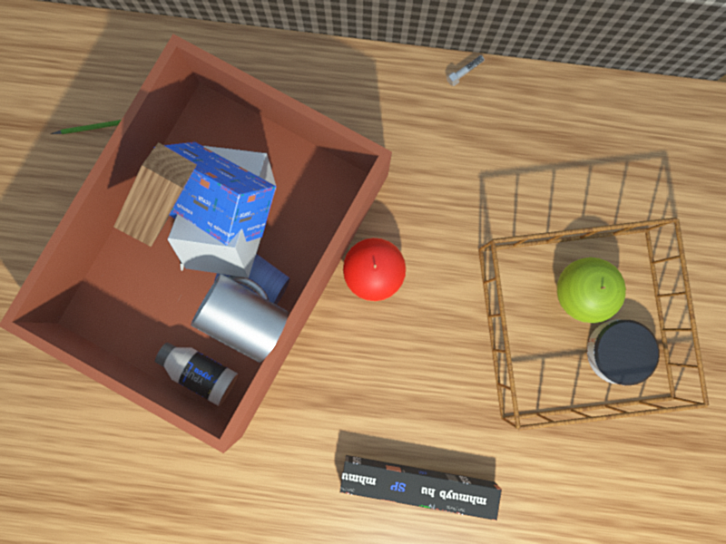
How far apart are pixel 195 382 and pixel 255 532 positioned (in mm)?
215

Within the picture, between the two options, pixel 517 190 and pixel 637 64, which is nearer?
pixel 517 190

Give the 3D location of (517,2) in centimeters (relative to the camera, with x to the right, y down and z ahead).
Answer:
(26.5, -46.3, 114.2)

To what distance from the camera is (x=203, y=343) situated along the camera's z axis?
0.885 metres

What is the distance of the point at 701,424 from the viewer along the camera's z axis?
0.880m

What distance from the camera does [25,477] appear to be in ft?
2.860

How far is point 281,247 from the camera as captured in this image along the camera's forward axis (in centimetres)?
89.6

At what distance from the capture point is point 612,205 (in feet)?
2.972

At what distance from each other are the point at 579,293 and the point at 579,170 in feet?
0.615

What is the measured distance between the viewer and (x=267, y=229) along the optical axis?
0.898 meters

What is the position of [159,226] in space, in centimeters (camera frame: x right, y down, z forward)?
(-23.2, -5.2, 76.0)

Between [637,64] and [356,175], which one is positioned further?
[637,64]

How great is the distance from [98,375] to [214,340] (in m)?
0.163

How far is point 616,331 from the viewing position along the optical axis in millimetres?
856

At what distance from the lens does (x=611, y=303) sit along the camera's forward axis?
82.1cm

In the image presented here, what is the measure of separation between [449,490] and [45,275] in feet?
1.817

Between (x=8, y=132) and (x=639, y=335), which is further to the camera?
(x=8, y=132)
